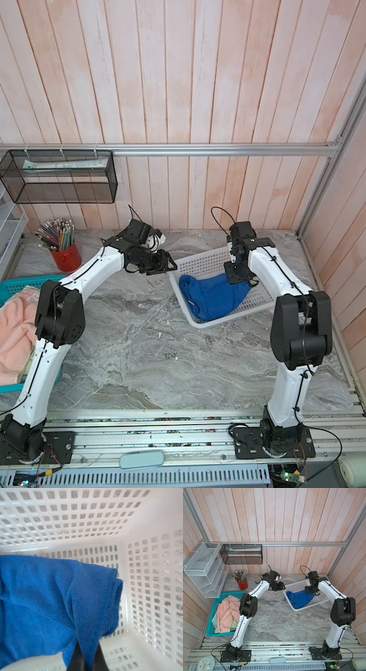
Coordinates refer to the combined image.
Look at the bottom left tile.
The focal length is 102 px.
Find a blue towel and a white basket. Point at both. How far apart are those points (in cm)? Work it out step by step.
Blue towel: pixel (18, 599), depth ~ 13.2 cm
White basket: pixel (145, 519), depth ~ 13.3 cm
Gap across the image ~ 19.1 cm
Depth gap = 13.3 - 13.2 = 0.1 cm
Distance = sqrt(gap across the image**2 + depth gap**2) = sqrt(19.1**2 + 0.1**2) = 19.1 cm
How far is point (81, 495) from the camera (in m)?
0.098
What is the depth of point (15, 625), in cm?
15.7
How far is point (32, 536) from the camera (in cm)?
14.3
